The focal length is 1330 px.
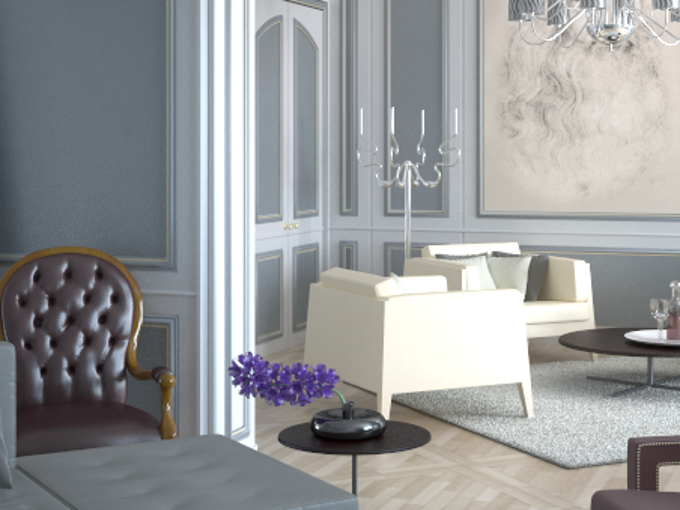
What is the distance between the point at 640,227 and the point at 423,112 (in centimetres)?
143

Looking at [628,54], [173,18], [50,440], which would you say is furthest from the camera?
[628,54]

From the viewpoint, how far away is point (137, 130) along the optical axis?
15.3 ft

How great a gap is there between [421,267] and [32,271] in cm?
314

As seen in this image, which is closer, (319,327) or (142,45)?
(142,45)

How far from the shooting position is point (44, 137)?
481cm

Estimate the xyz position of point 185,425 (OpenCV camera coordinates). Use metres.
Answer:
(-0.53, 0.58, 4.69)

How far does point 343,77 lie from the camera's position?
8.24m

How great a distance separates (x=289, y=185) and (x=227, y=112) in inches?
124

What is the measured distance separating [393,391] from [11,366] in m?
2.34

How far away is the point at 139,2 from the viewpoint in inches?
182

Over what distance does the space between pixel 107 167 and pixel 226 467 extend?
1657 mm

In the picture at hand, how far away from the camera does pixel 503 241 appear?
26.2ft

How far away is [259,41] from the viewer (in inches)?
288

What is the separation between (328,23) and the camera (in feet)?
27.1

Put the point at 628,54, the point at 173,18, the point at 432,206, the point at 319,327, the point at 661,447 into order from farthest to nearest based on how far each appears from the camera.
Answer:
the point at 432,206, the point at 628,54, the point at 319,327, the point at 173,18, the point at 661,447

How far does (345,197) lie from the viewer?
8304 millimetres

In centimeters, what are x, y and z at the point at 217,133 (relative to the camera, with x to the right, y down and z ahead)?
(-42, -42, 459)

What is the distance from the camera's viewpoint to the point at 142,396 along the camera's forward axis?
4.74 meters

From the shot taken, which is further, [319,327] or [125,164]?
[319,327]

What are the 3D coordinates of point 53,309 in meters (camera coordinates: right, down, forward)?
(-0.95, 0.18, 4.49)

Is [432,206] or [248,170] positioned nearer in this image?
[248,170]

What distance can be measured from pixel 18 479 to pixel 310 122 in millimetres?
4984
